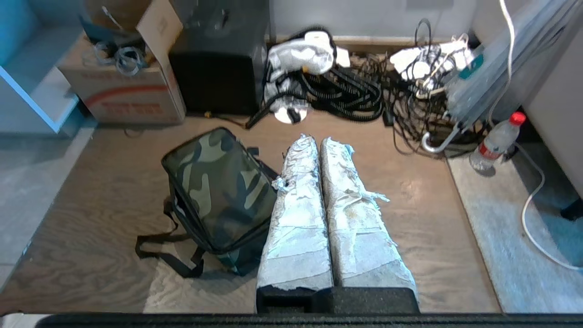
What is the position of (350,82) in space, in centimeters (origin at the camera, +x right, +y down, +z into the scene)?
(21.4, -30.7, 108.8)

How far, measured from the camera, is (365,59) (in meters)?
1.25

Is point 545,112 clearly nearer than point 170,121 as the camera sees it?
Yes

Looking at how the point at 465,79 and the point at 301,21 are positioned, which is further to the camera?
the point at 301,21

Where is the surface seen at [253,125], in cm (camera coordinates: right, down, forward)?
(-13.4, -14.2, 103.1)

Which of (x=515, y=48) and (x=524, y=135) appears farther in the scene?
(x=524, y=135)

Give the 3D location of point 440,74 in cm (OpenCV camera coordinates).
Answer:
(54.1, -33.5, 107.7)

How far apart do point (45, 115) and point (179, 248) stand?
53.9cm

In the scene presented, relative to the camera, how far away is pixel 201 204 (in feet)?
2.17

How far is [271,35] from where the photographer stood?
116.1cm

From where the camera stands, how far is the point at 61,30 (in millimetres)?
1175

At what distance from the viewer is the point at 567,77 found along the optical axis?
0.74 metres

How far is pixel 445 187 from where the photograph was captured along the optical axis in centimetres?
88.9

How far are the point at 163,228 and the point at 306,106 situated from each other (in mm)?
615

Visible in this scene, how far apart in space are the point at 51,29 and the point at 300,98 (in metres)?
1.04

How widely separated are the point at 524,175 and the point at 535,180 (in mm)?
34

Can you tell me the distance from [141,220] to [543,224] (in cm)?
112.4

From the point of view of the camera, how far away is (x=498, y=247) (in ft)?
2.58

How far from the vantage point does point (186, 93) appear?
0.99 metres

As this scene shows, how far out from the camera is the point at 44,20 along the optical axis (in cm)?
118.1

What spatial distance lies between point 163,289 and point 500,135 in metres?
0.98
